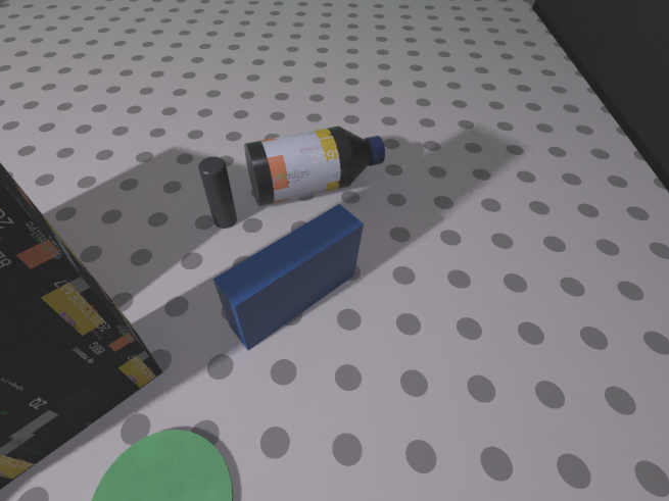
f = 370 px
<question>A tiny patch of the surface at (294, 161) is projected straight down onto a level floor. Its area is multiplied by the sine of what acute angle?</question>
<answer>49°</answer>
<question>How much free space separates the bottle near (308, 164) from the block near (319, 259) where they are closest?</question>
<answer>68 mm</answer>
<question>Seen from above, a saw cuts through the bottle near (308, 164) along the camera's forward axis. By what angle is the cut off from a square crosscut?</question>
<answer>20°</answer>
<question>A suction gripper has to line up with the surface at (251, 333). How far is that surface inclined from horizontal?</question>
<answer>90°</answer>
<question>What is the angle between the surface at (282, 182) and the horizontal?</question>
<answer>72°</answer>
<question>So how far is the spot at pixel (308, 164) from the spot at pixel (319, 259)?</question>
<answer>122 mm</answer>
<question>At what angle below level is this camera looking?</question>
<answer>51°</answer>
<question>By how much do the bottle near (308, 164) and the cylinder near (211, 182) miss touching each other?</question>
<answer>24 mm</answer>
